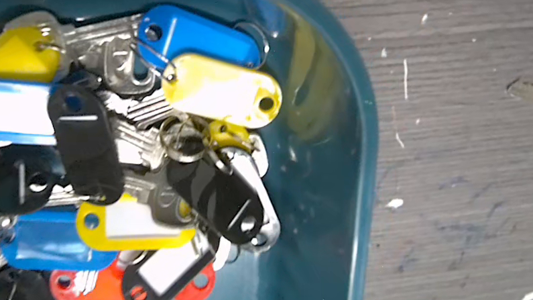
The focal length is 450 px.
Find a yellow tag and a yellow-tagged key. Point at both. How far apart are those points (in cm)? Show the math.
Yellow tag: pixel (120, 225), depth ~ 17.4 cm
Yellow-tagged key: pixel (209, 88), depth ~ 16.7 cm
Offset in the image plane ~ 6.0 cm
Depth offset = 17.4 - 16.7 = 0.7 cm
Distance = sqrt(offset in the image plane**2 + depth offset**2) = sqrt(6.0**2 + 0.7**2) = 6.0 cm
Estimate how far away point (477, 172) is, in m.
0.216
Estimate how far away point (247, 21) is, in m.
0.169
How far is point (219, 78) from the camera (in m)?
0.167
